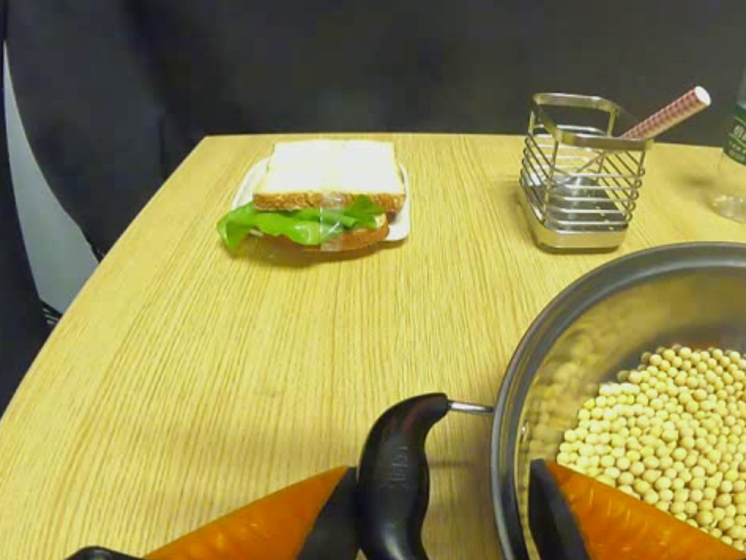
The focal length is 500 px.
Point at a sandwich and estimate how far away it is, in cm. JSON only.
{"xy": [327, 201], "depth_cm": 33.5}
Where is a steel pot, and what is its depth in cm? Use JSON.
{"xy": [734, 295], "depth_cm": 24.6}
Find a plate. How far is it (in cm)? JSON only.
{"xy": [398, 237], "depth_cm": 36.3}
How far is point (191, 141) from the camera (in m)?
0.650
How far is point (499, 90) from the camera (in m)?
0.641
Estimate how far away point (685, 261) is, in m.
0.236
